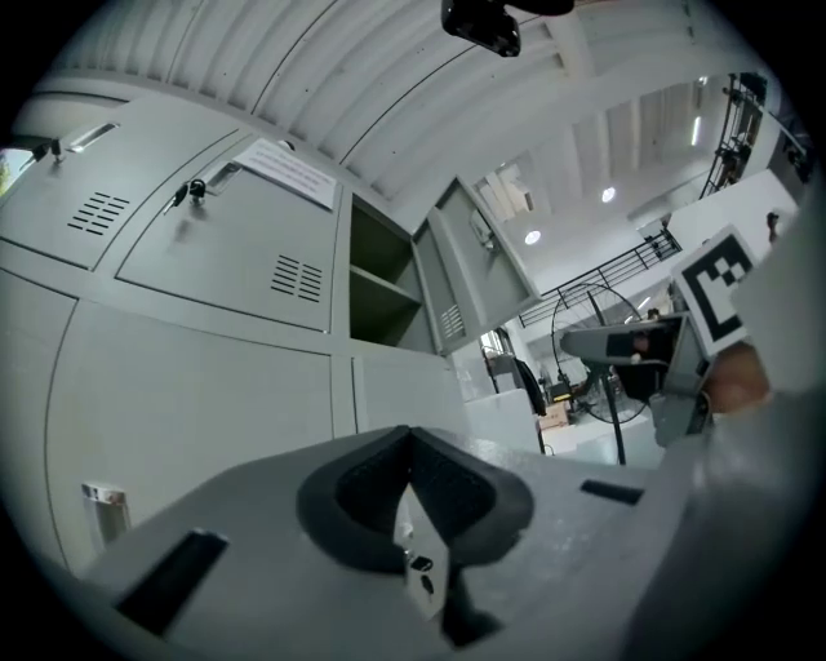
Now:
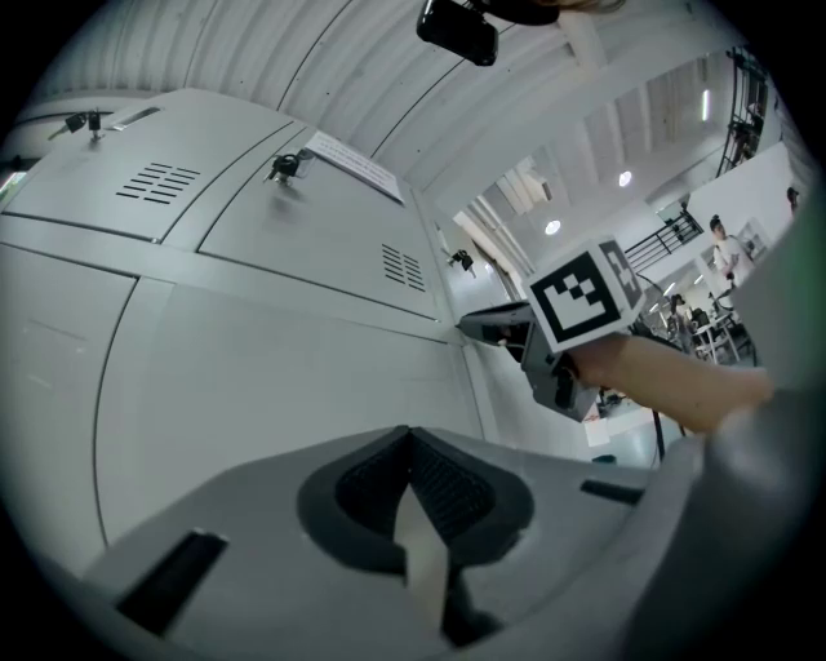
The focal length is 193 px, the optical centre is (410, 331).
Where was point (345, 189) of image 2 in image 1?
[261, 200]
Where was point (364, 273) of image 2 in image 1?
[248, 286]
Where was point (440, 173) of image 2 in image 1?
[415, 176]
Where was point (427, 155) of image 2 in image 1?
[403, 157]
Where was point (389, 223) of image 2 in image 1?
[300, 233]
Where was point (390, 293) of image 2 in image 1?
[271, 305]
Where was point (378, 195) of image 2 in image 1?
[302, 203]
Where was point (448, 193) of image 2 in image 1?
[420, 196]
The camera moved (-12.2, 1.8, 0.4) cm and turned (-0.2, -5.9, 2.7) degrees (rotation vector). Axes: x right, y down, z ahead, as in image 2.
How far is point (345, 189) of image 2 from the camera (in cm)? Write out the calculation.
Same point in image 1: (261, 200)
Lens distortion: too large to triangulate
Estimated depth ≈ 24.7 cm
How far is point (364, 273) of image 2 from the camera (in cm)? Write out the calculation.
Same point in image 1: (248, 286)
Lens distortion: too large to triangulate
Estimated depth ≈ 20.0 cm
